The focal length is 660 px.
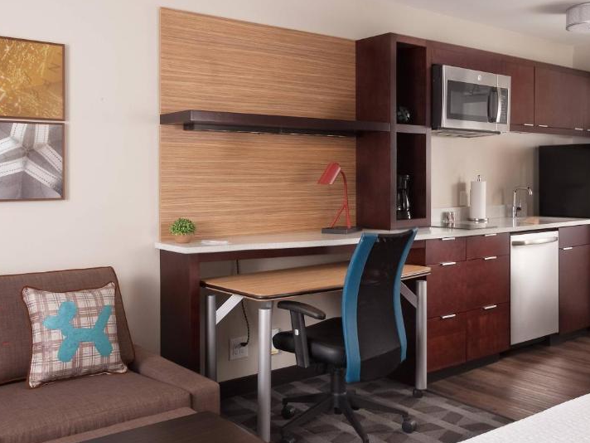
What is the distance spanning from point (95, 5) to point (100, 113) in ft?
1.74

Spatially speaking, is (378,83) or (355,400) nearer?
(355,400)

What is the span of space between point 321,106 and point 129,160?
1356 mm

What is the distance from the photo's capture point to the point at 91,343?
276 cm

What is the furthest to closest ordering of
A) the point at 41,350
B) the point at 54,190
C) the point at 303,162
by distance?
the point at 303,162 > the point at 54,190 > the point at 41,350

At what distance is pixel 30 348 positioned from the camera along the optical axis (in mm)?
2778

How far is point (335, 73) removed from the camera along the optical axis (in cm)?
429

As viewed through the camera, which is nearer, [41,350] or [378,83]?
[41,350]

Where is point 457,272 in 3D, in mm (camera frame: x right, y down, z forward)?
(1040, 325, 4201)

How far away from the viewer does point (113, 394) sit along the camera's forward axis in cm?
255

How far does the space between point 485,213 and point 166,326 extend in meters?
2.65

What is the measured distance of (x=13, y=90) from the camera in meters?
3.08

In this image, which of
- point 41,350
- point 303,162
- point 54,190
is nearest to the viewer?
point 41,350

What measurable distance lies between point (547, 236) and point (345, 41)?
206 cm

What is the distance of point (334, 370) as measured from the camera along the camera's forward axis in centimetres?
322

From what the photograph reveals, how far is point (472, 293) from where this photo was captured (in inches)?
169

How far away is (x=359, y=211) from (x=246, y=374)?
1.30m

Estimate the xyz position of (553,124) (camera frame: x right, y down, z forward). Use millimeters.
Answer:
(2093, -780, 5273)

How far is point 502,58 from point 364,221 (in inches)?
64.7

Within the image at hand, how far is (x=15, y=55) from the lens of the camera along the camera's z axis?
3.08 metres

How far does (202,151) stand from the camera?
372 cm

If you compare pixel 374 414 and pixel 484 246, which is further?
pixel 484 246

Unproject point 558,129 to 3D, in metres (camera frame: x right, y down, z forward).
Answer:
(2.13, -0.74, 5.29)
